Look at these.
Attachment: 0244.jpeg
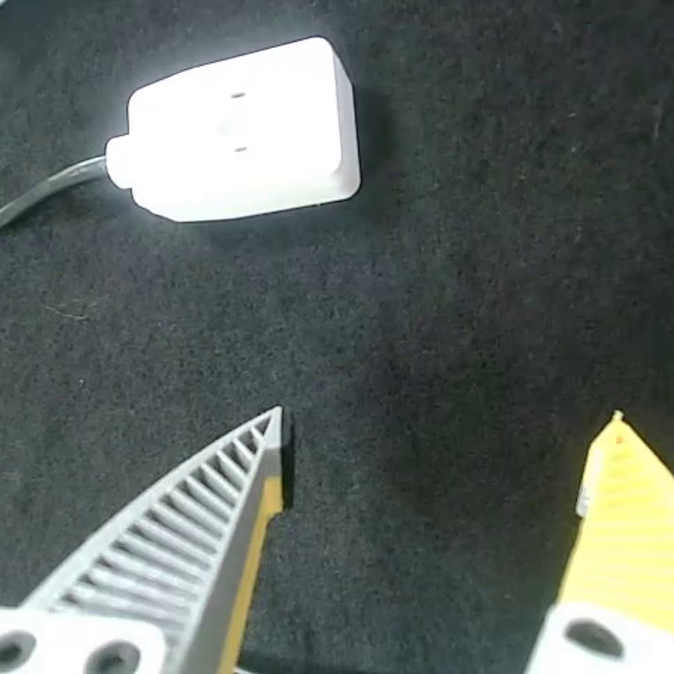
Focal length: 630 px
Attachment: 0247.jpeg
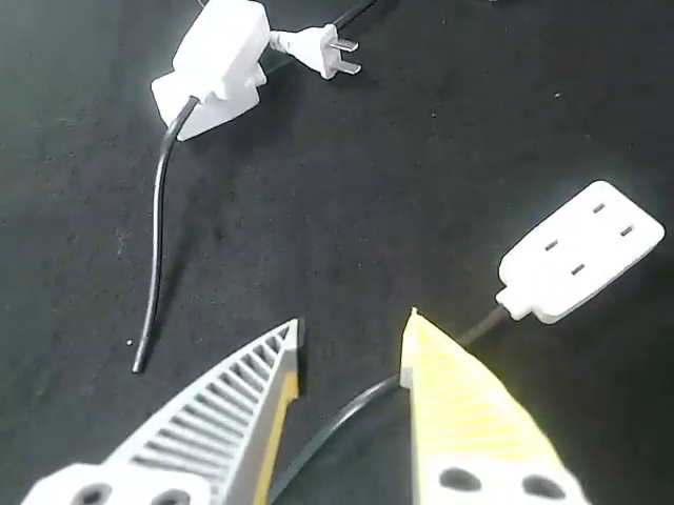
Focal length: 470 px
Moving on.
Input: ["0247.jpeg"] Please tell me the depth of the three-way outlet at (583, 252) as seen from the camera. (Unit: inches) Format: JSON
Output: {"answer_in": 6.0}
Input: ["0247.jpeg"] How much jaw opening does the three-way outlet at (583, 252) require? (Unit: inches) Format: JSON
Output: {"answer_in": 1.1}
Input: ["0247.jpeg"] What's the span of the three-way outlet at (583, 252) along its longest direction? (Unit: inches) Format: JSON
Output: {"answer_in": 2.0}
